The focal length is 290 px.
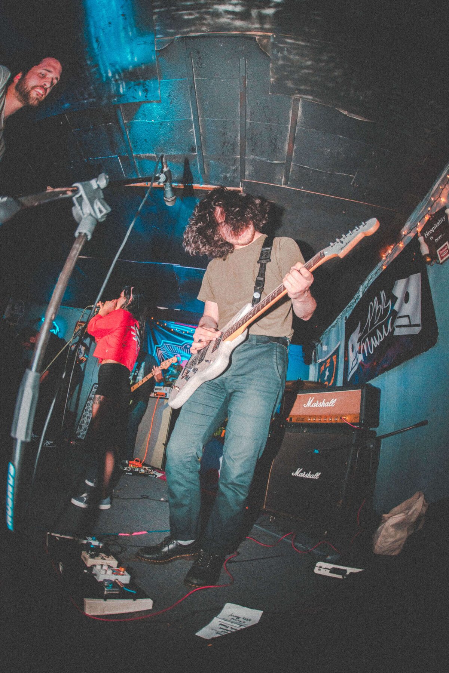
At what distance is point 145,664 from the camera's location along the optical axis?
89 cm

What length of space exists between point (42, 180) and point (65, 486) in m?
3.82

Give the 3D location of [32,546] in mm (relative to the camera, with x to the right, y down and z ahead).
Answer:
(-984, 1079, 1499)

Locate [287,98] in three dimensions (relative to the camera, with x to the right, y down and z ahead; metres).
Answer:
(0.61, -2.32, 2.85)

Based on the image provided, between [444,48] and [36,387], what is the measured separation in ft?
11.3

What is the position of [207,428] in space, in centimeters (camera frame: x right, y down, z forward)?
(-11, 59, 187)

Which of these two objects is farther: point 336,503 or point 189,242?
point 189,242

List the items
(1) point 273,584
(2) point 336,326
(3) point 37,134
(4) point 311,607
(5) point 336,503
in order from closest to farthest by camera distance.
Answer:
(4) point 311,607
(1) point 273,584
(5) point 336,503
(3) point 37,134
(2) point 336,326

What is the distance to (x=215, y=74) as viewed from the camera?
2.78m

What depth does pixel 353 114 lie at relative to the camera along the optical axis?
9.15 feet

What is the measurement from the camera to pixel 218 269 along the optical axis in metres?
2.37

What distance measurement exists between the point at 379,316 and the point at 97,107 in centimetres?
399

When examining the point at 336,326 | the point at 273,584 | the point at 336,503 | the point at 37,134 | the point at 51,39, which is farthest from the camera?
the point at 336,326

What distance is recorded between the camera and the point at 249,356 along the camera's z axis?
189 centimetres

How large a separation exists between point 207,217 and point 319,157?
1638 millimetres

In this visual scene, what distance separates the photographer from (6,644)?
0.87 metres

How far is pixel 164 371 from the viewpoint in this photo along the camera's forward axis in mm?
6254

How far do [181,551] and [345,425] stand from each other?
1615 millimetres

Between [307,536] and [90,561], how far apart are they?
2002 mm

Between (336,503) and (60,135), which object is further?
(60,135)

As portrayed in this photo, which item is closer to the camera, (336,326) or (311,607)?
(311,607)

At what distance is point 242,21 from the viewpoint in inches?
96.0

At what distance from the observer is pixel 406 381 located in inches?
112
